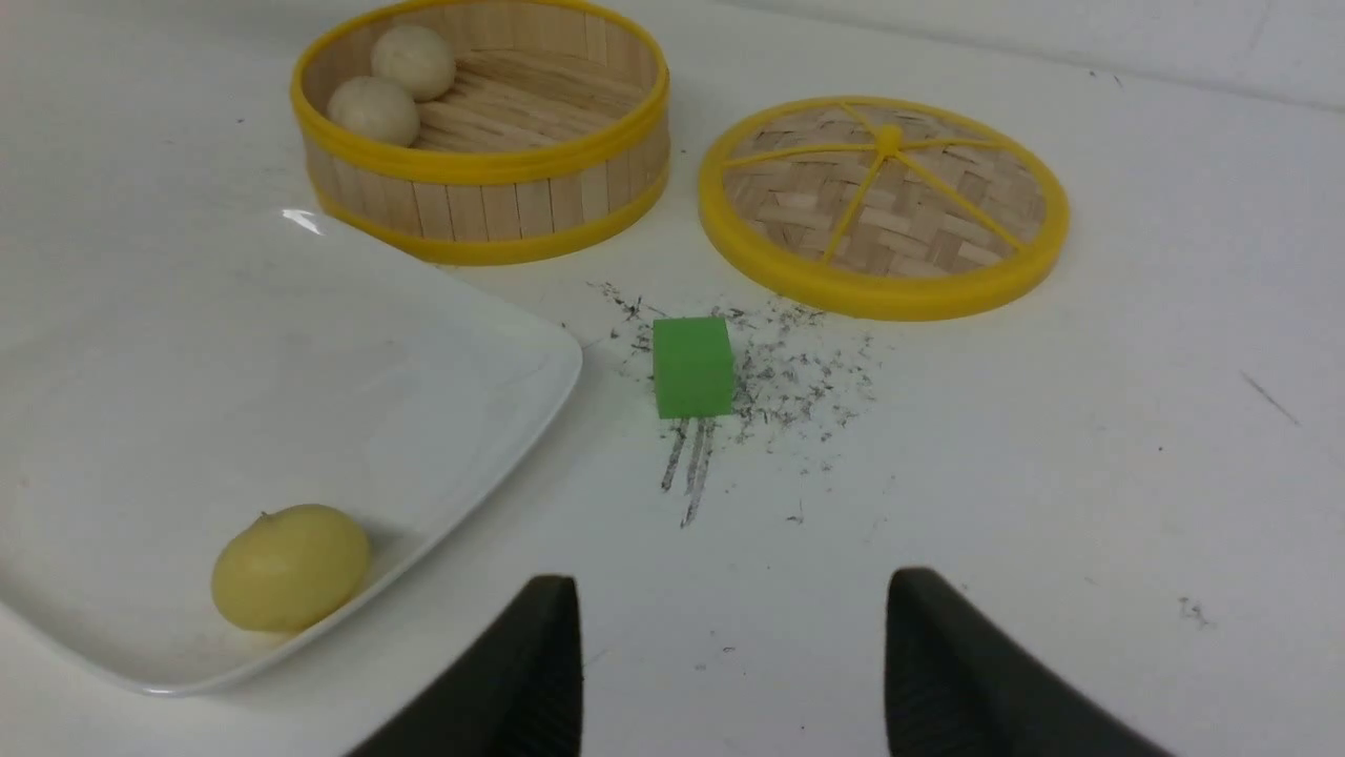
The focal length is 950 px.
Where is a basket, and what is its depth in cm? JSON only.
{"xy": [530, 175], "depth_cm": 50.3}
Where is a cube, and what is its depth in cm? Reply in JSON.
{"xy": [694, 353], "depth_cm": 43.6}
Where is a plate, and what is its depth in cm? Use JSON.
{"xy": [287, 371], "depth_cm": 46.0}
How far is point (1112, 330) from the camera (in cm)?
51.4
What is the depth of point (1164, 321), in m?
0.522
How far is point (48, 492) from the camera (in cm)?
40.2
